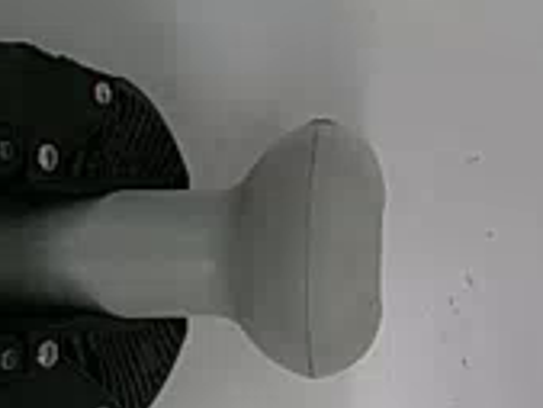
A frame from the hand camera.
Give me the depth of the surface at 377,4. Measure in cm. That's 26.1 centimeters.
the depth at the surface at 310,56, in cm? It's 25.0 centimeters away.
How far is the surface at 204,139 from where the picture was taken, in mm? I'd estimate 235 millimeters.
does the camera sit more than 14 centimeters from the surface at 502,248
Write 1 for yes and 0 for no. 1
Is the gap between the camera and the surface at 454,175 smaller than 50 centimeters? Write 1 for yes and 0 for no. 1
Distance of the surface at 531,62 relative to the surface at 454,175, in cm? Approximately 6.6 centimeters.
